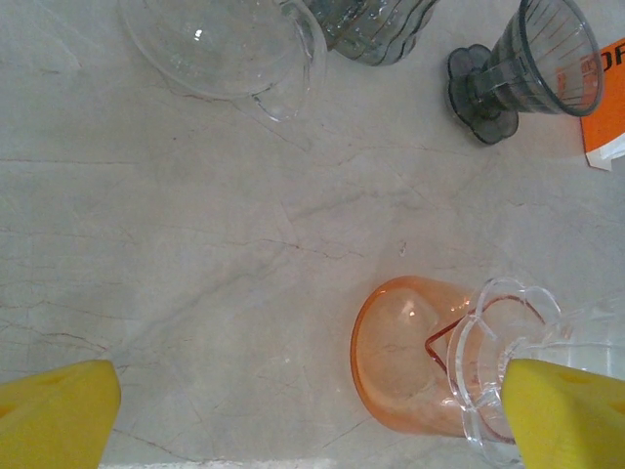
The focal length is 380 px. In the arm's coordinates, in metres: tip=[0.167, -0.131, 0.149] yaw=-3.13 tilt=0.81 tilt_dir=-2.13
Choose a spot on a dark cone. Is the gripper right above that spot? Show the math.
Dark cone: at (547, 50)
Spot straight below the gripper: (187, 344)
Error right in the image ≈ 0.276 m
Error up in the image ≈ 0.236 m
Image right, in the arm's axes = (cos(yaw), sin(yaw)) = (cos(-3.13), sin(-3.13)) = (-1.000, -0.012)
Image up, in the arm's axes = (-sin(yaw), cos(yaw)) = (0.012, -1.000)
Move = error right · image right + error up · image up = 0.276 · (-1.000, -0.012) + 0.236 · (0.012, -1.000) = (-0.273, -0.239) m
New position = tip + move = (0.167, -0.131) + (-0.273, -0.239) = (-0.106, -0.370) m
Distance to move = √((-0.273)² + (-0.239)²) = 0.363 m
Lined up (within 0.02 m)? 0.363 ≥ 0.02, so no
